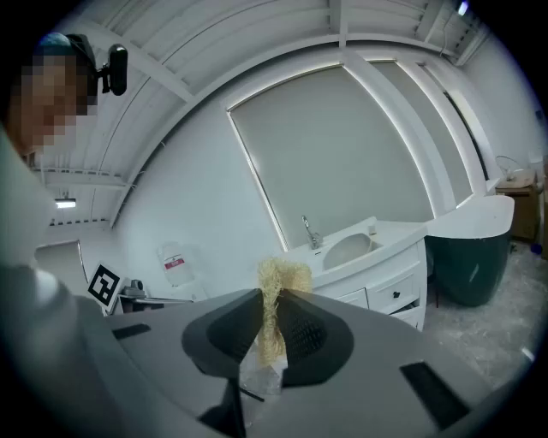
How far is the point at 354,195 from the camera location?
998 mm

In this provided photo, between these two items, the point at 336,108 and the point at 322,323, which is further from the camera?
the point at 336,108

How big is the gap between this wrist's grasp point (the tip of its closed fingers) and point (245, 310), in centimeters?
3.2

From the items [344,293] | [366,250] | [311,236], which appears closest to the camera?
[344,293]

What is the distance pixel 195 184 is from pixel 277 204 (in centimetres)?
86.3

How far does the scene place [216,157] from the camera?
112.7 cm

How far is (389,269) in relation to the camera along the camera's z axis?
0.426 metres

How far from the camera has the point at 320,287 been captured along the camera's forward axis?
0.500 metres

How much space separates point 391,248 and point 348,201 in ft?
2.236

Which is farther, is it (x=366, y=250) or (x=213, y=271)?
(x=213, y=271)

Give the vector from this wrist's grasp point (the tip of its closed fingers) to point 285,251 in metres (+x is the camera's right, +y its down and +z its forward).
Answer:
(0.116, 0.194, 1.000)

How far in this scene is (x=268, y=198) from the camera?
1.175 meters

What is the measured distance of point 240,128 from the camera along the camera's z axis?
1.209 meters

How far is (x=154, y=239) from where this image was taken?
4.524ft

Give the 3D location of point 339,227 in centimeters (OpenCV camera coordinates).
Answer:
(57.0, 3.8, 104.1)

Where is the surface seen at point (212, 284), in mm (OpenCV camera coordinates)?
(-610, 627, 1176)

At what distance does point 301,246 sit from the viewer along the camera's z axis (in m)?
0.982

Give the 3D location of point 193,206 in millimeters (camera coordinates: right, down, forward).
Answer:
(-799, -164, 1191)

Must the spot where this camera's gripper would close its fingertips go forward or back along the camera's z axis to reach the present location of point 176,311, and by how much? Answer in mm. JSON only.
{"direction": "back", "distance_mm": 55}

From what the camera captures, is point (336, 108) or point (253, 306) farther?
point (336, 108)

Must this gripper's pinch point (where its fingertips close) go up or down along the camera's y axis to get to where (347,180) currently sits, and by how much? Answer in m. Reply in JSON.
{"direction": "up", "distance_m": 0.416}

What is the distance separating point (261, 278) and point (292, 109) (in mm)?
1560

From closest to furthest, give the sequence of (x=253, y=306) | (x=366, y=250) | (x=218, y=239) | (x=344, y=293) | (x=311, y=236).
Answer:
(x=253, y=306) → (x=344, y=293) → (x=366, y=250) → (x=311, y=236) → (x=218, y=239)

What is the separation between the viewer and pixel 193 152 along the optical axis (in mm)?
1195

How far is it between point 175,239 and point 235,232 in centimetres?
83.0

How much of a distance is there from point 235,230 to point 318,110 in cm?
141.9
